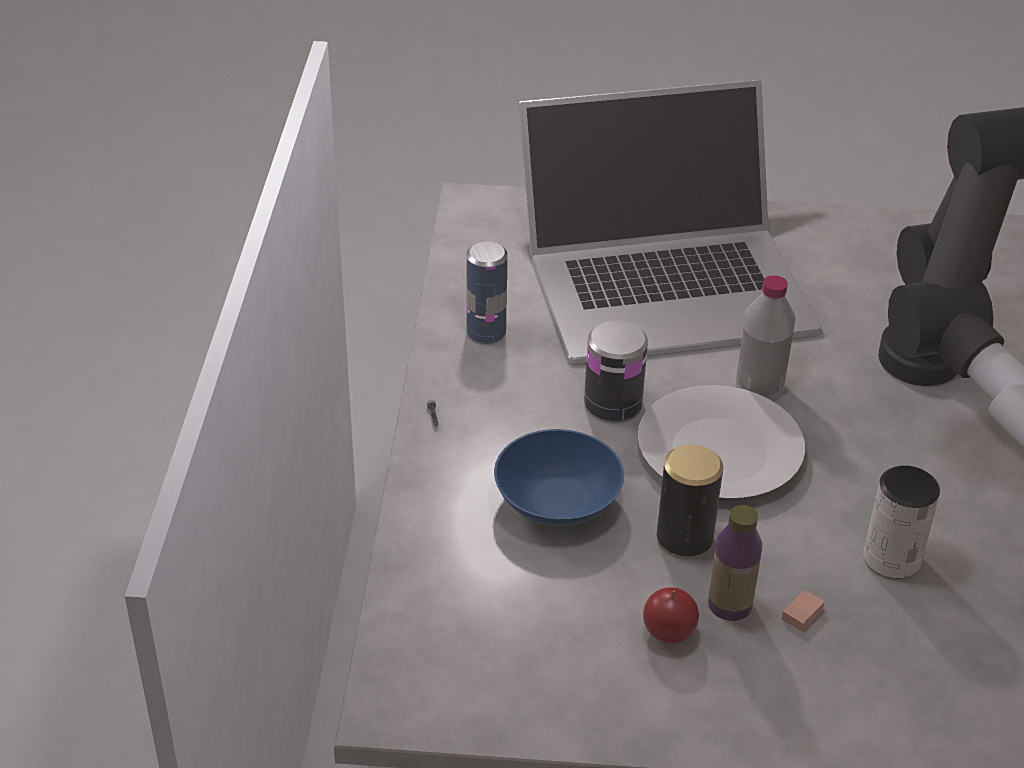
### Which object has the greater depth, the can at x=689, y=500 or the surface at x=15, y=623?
surface at x=15, y=623

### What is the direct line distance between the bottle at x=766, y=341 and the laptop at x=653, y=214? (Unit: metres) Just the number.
0.37

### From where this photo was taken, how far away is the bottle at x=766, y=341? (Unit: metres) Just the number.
2.01

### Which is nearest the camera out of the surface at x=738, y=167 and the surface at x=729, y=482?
surface at x=729, y=482

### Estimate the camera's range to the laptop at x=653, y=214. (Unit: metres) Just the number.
2.32

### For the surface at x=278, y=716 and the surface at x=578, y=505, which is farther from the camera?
surface at x=278, y=716

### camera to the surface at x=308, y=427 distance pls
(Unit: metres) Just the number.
2.37

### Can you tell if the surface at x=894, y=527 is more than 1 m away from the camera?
Yes

